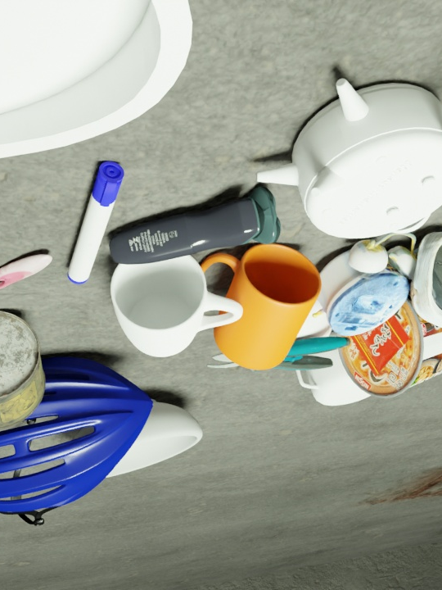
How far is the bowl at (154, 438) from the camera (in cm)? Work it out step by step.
Edges: (157, 401), (108, 477)
True size across the view ≈ 11.4 cm
Apparent size = √((157 − 108)² + (477 − 401)²) = 90 px
Focal length ≈ 750 px
Depth = focal length × true size / apparent size = 750 × 11.4 / 90 = 95.0 cm
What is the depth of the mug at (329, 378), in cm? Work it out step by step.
Edges: (316, 353), (343, 405)
True size across the view ≈ 7.2 cm
Apparent size = √((343 − 316)² + (405 − 353)²) = 59 px
Depth = focal length × true size / apparent size = 750 × 7.2 / 59 = 91.5 cm
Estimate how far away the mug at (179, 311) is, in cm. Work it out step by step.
Edges: (112, 306), (242, 307)
True size across the view ≈ 11.6 cm
Apparent size = √((242 − 112)² + (307 − 306)²) = 130 px
Depth = focal length × true size / apparent size = 750 × 11.6 / 130 = 66.9 cm
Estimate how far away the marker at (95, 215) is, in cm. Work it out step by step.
Edges: (113, 161), (75, 283)
True size across the view ≈ 10.2 cm
Apparent size = √((113 − 75)² + (283 − 161)²) = 128 px
Depth = focal length × true size / apparent size = 750 × 10.2 / 128 = 59.8 cm
